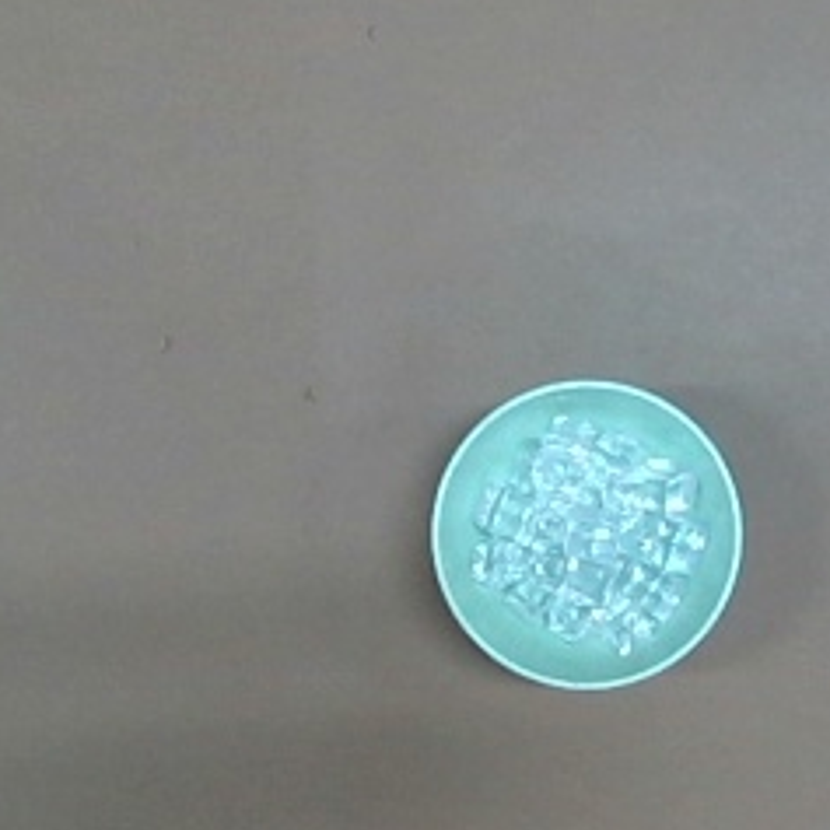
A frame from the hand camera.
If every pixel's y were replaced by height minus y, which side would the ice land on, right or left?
Right.

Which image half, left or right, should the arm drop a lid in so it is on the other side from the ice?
Left.

